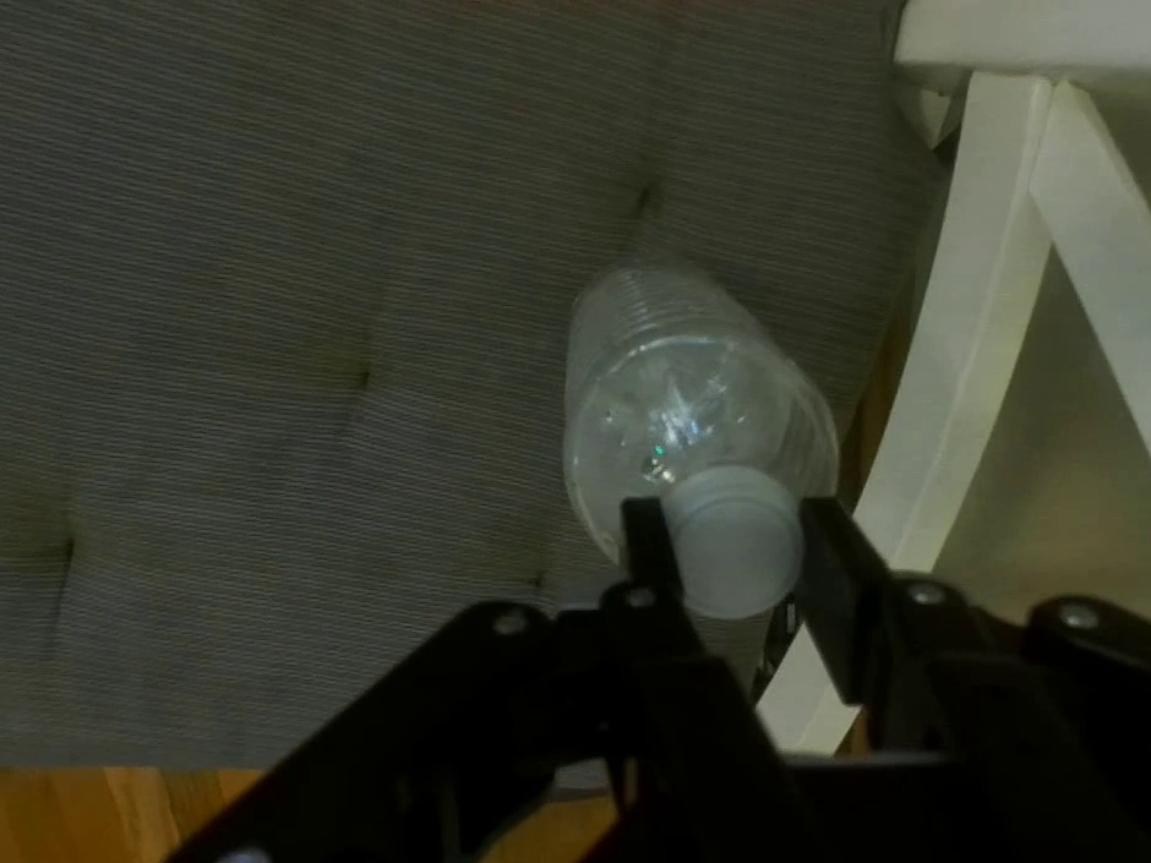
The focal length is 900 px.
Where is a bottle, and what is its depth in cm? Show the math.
Location: (697, 414)
Edges: (588, 530), (784, 354)
Size in the image = √((784 - 588)² + (530 - 354)²) = 263 px
True size ≈ 5.6 cm
Depth = focal length · true size / size in the image = 900 · 5.6 / 263 = 19.2 cm
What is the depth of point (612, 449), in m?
0.19
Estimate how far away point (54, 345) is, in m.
0.33
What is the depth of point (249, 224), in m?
0.32
